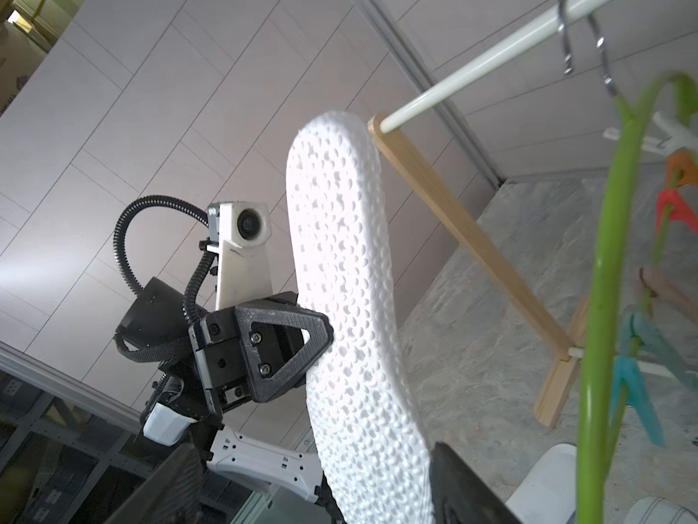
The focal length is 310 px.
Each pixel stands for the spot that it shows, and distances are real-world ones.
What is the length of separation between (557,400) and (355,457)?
44.4 cm

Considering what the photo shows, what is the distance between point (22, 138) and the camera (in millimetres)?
545

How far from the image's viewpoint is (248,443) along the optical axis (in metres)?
0.503

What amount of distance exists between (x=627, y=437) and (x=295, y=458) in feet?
1.524

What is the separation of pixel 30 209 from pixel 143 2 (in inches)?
17.73

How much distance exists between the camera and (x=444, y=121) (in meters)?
0.883

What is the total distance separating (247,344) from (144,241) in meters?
0.587

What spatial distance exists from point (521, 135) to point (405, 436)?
0.817 m

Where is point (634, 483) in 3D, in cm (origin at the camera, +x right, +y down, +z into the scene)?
(33.3, 24.4, 40.6)

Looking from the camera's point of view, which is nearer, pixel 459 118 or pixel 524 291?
pixel 524 291

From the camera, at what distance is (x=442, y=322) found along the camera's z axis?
760 mm

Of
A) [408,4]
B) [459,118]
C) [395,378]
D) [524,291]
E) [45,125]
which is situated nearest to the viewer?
[395,378]

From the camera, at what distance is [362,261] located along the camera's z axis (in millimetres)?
172

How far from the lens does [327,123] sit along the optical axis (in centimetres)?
17.3

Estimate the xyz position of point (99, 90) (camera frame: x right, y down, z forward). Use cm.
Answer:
(-50.6, -32.4, 58.7)

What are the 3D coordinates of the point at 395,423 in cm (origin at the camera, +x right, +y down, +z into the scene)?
(2.4, 8.3, 17.2)

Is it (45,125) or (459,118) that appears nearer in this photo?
(45,125)

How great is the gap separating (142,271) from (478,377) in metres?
0.739

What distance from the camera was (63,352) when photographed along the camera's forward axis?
0.616 metres

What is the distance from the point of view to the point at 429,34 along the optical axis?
0.737 meters

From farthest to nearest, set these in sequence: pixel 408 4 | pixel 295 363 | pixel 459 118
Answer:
pixel 459 118 → pixel 408 4 → pixel 295 363

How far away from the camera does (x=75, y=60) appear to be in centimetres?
56.5

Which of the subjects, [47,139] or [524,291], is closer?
[524,291]
